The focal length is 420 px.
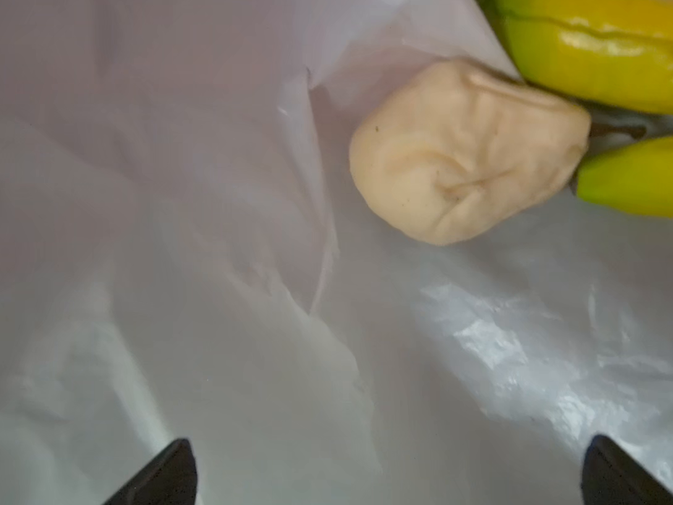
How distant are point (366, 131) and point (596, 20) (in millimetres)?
85

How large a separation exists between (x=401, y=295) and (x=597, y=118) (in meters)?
0.116

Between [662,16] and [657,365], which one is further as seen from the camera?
[657,365]

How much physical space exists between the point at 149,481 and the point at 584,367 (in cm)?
15.7

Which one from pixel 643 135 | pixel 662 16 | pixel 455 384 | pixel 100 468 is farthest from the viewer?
pixel 100 468

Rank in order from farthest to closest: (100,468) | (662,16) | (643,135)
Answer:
(100,468), (643,135), (662,16)

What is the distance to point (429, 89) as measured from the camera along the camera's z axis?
14.2cm

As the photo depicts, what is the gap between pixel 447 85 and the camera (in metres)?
0.139

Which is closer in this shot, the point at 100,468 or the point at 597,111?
the point at 597,111

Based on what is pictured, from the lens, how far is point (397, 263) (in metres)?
0.214

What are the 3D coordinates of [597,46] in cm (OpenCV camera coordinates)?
(8.7, -6.4, 12.5)

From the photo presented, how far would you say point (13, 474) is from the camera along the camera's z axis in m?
0.237

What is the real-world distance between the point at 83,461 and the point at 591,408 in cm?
24.3

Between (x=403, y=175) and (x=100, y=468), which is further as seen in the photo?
(x=100, y=468)

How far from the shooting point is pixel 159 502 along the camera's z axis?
0.289ft

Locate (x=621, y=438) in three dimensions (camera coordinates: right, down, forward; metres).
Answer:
(0.112, 0.068, 0.155)

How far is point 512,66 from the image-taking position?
0.141m

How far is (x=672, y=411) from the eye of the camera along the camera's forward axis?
14.5cm

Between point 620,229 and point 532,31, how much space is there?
81 millimetres

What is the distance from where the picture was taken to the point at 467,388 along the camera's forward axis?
191mm

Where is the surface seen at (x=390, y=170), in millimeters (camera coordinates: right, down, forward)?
(20, -28, 147)

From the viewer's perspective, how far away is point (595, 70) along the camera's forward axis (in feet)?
0.423

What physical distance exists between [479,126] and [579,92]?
3.9cm
